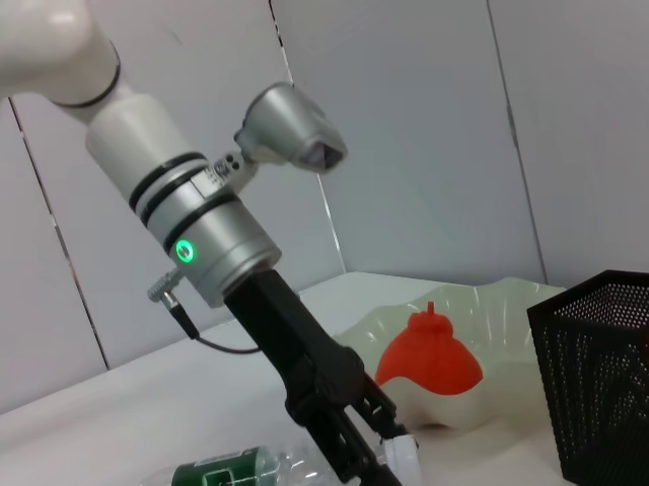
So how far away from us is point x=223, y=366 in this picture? About 74.1cm
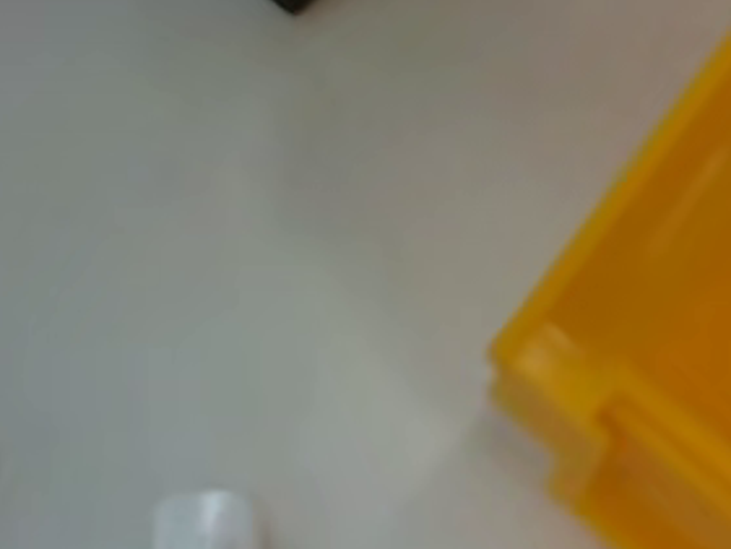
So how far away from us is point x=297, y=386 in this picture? About 23.2cm
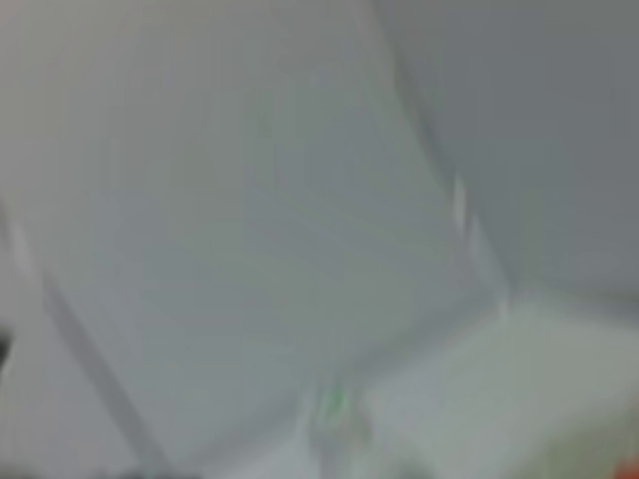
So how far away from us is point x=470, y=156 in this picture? About 91.4cm
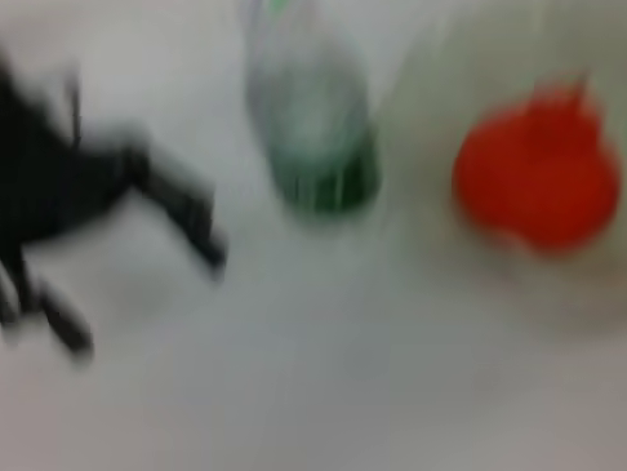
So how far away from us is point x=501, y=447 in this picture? About 36.4cm
